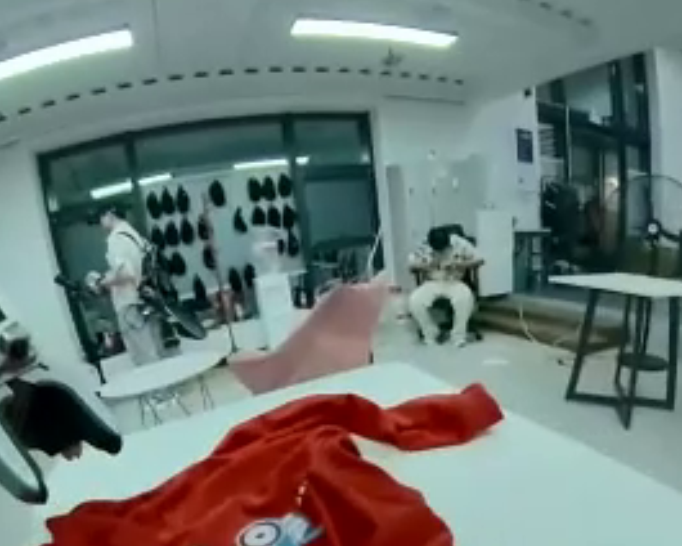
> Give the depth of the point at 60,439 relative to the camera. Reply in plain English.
The point at 60,439 is at a depth of 30.8cm.
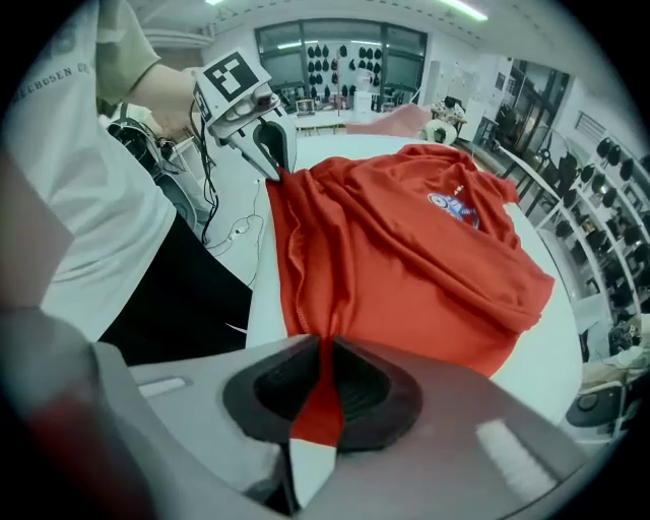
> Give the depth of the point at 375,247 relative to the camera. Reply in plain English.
The point at 375,247 is at a depth of 17.2cm.
